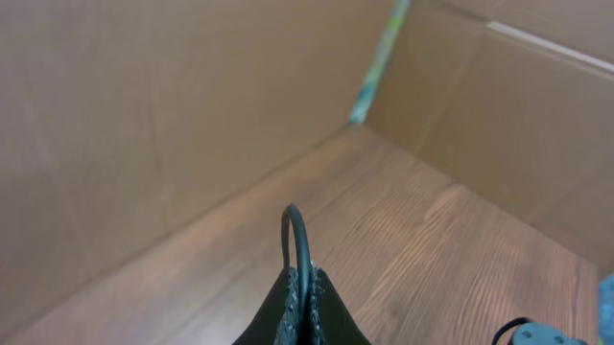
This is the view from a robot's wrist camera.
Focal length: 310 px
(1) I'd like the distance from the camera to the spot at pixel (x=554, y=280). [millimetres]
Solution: 774 millimetres.
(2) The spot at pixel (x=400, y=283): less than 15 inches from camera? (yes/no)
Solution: No.
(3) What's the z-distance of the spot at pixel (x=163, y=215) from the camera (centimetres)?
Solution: 59.8 centimetres.
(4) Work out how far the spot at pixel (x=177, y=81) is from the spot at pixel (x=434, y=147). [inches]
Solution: 31.6 inches.
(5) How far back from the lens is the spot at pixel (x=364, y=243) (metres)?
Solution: 0.731 metres.
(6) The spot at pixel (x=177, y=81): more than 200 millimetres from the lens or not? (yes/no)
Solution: Yes.
